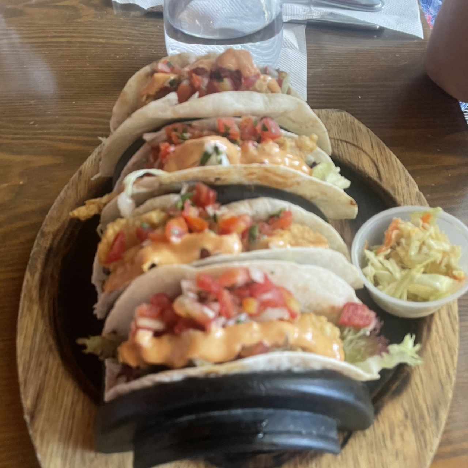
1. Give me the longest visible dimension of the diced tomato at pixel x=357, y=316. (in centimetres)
About 1.9 cm.
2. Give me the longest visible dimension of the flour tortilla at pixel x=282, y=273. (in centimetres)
About 13.6 cm.
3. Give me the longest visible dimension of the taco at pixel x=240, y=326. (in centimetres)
About 17.1 cm.
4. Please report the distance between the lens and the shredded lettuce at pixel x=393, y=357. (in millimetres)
I'd say 430 mm.
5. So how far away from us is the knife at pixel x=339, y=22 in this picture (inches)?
27.2 in, roughly.
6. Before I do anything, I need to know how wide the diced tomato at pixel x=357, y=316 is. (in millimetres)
Close to 14 mm.
